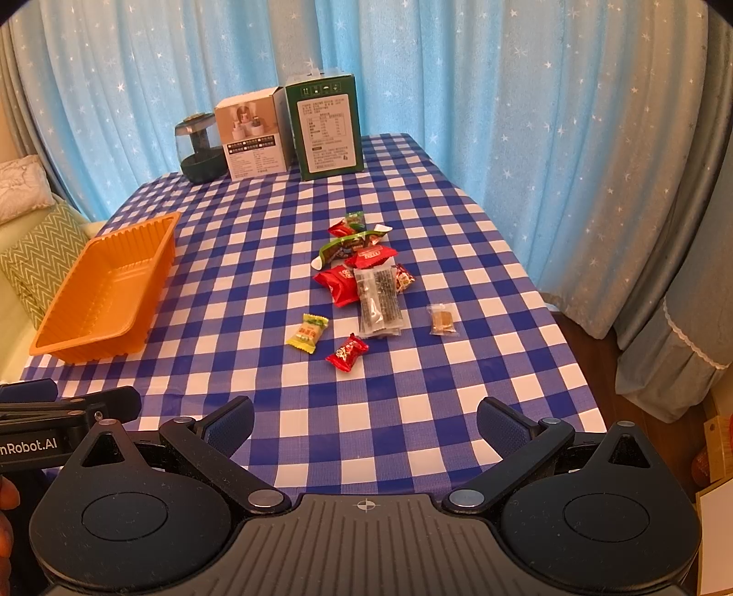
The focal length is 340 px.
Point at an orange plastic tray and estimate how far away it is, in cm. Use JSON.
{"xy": [100, 313], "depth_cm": 43.4}
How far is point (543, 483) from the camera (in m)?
0.057
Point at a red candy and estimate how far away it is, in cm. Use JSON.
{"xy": [344, 356], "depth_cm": 33.1}
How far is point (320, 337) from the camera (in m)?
0.372
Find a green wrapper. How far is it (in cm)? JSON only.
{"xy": [342, 247], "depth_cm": 44.0}
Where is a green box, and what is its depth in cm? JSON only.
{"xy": [324, 114], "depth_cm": 55.2}
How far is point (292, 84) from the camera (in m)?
0.503
